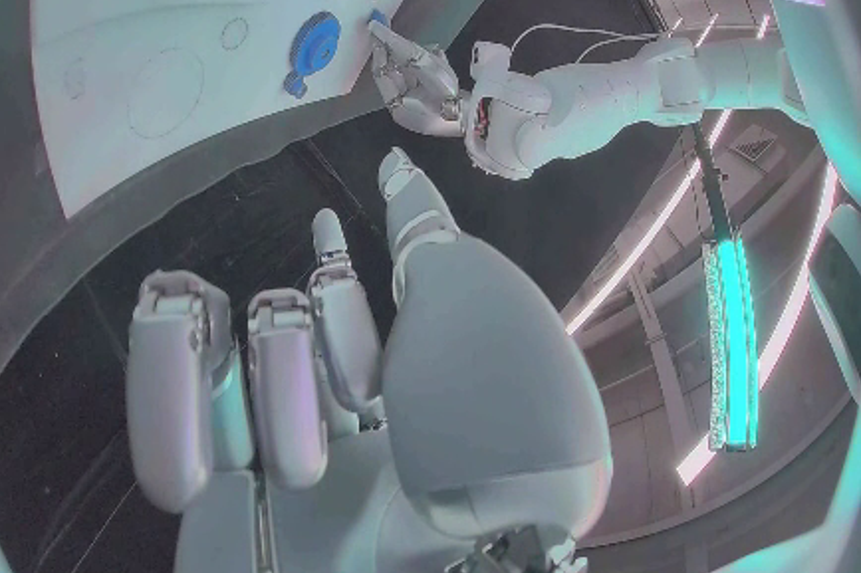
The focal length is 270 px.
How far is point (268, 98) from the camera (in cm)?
24.4
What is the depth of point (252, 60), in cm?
18.5
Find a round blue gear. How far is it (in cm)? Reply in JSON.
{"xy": [314, 46], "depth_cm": 22.1}
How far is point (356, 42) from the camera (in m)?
0.302
